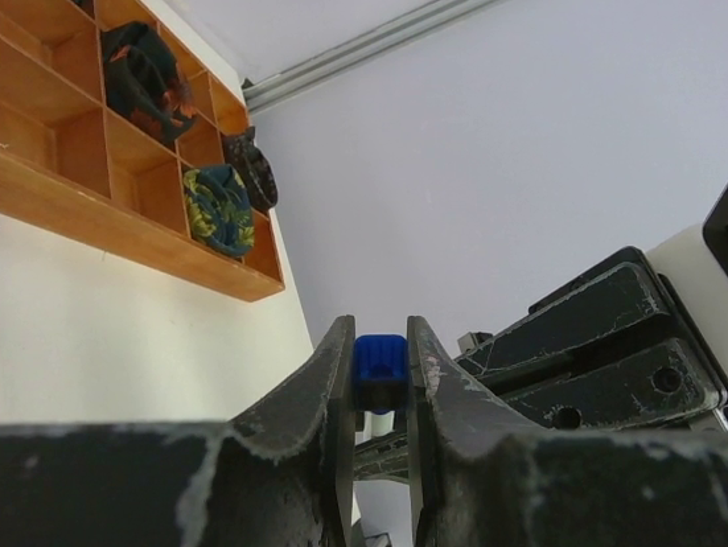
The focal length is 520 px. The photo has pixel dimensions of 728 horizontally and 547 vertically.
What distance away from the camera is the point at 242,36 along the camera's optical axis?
77.3cm

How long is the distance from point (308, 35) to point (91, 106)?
0.506 m

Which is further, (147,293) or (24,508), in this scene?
(147,293)

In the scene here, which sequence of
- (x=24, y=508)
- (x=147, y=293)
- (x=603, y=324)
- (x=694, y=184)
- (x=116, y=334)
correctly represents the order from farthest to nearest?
1. (x=694, y=184)
2. (x=147, y=293)
3. (x=116, y=334)
4. (x=603, y=324)
5. (x=24, y=508)

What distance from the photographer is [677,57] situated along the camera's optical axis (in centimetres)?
70.6

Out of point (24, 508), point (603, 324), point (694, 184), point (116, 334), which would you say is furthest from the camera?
point (694, 184)

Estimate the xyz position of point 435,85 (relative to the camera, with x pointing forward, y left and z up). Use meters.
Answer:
(0.807, -0.114, 0.299)

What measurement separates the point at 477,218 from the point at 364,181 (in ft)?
0.626

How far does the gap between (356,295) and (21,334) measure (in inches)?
20.47

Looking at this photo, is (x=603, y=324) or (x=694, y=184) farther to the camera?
(x=694, y=184)

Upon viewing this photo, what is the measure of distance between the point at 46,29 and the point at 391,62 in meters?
0.543

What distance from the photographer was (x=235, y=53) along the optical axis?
803 millimetres

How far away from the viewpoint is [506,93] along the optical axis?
77.2 cm

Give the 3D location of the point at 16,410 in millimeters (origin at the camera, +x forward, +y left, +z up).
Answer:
(296, 193, -76)

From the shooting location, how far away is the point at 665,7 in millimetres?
720

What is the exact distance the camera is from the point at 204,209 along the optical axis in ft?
1.597

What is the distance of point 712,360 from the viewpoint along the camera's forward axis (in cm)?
16.3

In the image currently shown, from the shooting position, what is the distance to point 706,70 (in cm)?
69.2

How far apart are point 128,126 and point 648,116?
66.9cm

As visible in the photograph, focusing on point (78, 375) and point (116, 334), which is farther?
point (116, 334)

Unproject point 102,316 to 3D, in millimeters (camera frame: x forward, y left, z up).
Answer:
(380, 188, -31)

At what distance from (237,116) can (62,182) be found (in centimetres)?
36.7

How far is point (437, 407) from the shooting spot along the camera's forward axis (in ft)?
0.274
